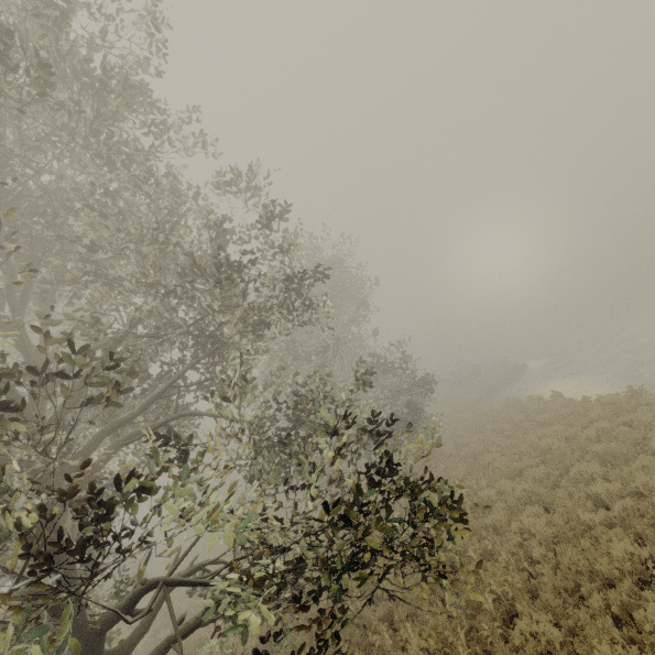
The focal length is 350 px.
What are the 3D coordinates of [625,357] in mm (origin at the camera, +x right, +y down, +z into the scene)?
(18541, 1818, 22040)

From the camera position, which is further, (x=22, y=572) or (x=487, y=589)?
(x=487, y=589)

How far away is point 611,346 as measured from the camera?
89.6 ft

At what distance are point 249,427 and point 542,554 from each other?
7034 mm

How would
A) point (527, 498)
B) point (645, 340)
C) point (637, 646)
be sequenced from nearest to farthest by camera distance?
1. point (637, 646)
2. point (527, 498)
3. point (645, 340)

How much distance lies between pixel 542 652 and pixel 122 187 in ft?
38.4

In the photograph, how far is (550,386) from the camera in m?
23.8

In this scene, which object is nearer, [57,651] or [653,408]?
[57,651]

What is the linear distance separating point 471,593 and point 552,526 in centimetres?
401

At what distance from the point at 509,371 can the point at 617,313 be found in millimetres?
19685

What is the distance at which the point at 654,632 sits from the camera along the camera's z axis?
5.18m

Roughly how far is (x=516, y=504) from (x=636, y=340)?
2253 cm

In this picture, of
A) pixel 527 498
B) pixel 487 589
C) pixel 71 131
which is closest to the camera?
pixel 71 131

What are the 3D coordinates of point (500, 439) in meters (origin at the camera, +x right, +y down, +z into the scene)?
(7.93, 5.13, 16.31)

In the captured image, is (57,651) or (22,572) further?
(22,572)

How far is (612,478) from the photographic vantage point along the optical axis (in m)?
9.05

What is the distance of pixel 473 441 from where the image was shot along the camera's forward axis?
18481mm

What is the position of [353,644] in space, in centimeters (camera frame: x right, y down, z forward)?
(58, 702, 795)

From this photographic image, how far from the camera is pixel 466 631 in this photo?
6.87 meters

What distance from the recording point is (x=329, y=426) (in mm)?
6213

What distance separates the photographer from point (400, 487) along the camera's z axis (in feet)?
16.3
